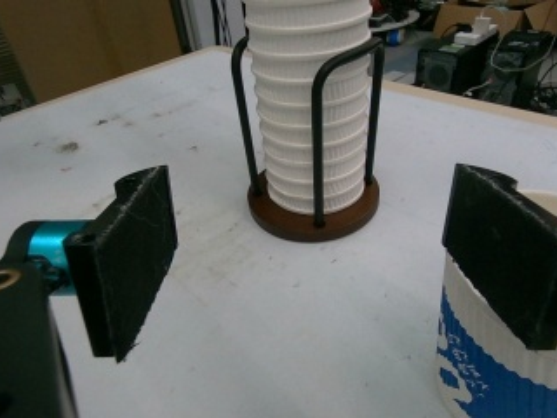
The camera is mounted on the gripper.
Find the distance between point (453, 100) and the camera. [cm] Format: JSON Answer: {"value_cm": 44.1}
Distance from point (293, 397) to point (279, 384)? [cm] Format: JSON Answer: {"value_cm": 1.0}
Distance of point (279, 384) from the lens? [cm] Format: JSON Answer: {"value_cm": 19.6}
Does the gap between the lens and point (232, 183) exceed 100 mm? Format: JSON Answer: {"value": true}
